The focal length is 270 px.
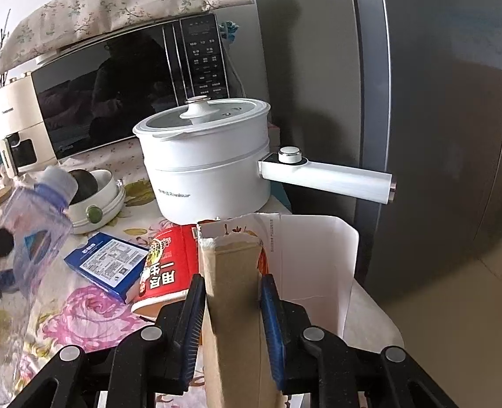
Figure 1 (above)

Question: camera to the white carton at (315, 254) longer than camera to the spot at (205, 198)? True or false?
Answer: false

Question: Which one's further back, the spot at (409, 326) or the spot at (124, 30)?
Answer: My answer is the spot at (409, 326).

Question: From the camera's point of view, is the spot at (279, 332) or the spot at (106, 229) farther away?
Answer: The more distant is the spot at (106, 229).

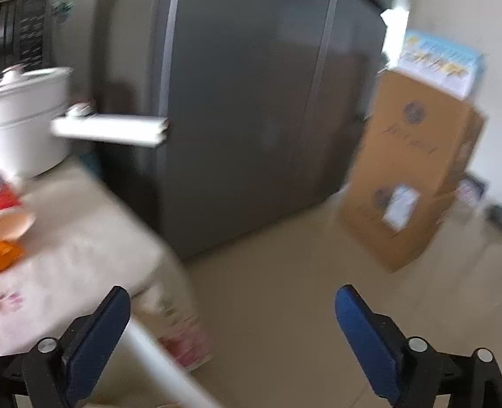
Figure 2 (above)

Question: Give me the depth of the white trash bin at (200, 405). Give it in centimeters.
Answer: I'd estimate 20.5 cm.

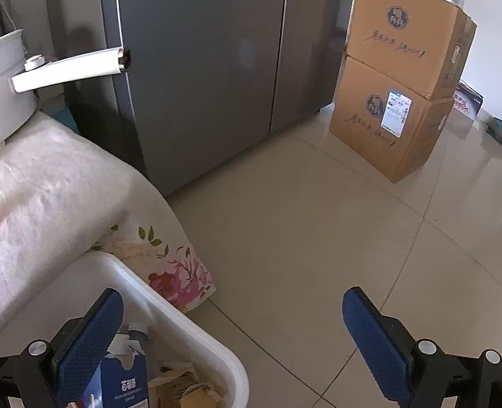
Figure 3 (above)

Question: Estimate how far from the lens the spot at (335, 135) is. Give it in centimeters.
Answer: It's about 93.8 cm away.

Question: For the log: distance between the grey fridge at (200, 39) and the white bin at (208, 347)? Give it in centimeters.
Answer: Looks like 48.1 cm.

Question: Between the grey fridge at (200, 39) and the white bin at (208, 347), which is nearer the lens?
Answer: That would be the white bin.

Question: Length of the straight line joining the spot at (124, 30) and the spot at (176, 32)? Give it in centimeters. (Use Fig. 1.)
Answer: ~11.5 cm

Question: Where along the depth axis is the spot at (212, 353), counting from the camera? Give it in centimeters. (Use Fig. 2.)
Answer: 49.5 cm.

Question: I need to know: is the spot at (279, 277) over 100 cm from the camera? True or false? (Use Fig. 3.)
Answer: false

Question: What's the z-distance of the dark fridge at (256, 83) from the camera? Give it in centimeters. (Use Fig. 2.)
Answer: Approximately 51.0 cm.

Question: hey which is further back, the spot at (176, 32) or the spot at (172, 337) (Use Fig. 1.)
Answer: The spot at (176, 32) is the farther one.

